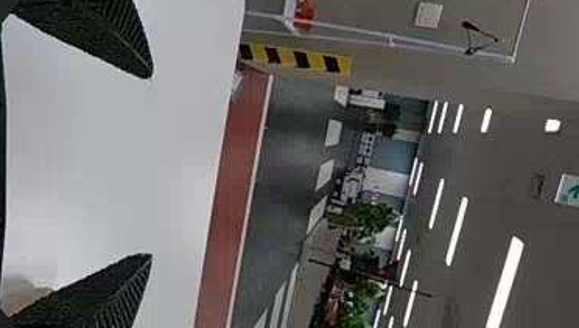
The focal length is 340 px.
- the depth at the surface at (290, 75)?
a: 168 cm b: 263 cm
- b: 263 cm
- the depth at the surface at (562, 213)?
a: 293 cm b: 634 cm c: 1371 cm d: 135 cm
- a: 293 cm
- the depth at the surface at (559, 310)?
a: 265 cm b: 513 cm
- a: 265 cm
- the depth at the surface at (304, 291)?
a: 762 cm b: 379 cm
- a: 762 cm
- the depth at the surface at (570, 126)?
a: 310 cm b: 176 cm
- a: 310 cm
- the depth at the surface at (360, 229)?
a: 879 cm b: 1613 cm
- a: 879 cm
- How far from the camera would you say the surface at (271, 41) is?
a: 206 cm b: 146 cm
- a: 206 cm
